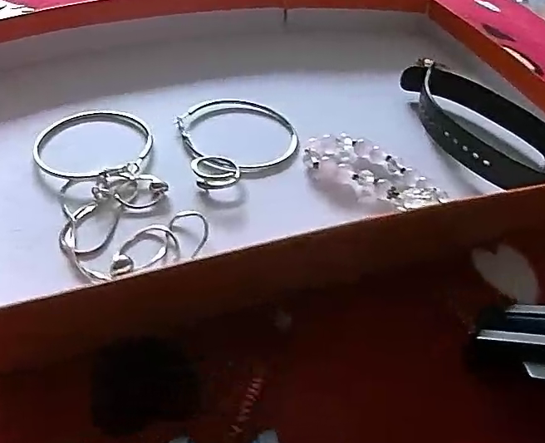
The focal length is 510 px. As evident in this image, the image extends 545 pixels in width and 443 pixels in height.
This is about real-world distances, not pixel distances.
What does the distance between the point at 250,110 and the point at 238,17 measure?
0.088 metres

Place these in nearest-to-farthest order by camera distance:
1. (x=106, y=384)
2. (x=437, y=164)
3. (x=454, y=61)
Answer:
(x=106, y=384), (x=437, y=164), (x=454, y=61)

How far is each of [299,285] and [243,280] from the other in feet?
0.073

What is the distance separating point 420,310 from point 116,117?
0.147m

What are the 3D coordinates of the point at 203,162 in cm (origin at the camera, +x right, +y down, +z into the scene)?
(-2.7, -2.4, 20.0)

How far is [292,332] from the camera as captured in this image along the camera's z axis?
150 millimetres

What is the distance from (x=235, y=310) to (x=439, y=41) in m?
0.268

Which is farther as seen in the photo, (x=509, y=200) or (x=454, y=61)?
(x=454, y=61)

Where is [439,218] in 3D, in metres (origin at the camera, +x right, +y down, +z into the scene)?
(0.055, -0.002, 0.162)

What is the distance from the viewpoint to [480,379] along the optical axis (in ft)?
0.488

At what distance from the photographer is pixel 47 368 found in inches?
5.03

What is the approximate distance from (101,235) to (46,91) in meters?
0.103

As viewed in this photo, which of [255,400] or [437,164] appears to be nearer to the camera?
[255,400]

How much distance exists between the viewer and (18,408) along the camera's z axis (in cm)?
11.8

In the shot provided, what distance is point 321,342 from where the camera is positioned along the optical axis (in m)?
0.149

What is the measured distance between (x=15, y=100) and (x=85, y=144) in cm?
5.5

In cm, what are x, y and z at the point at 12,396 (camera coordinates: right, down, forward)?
(-7.0, 4.6, 12.0)

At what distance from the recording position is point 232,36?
0.286 m

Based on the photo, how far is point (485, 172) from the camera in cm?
21.6

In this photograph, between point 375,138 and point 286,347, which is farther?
point 375,138

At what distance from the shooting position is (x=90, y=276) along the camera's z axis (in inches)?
5.98

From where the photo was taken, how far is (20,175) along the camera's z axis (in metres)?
0.182

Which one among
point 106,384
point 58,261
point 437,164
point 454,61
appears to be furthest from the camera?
point 454,61
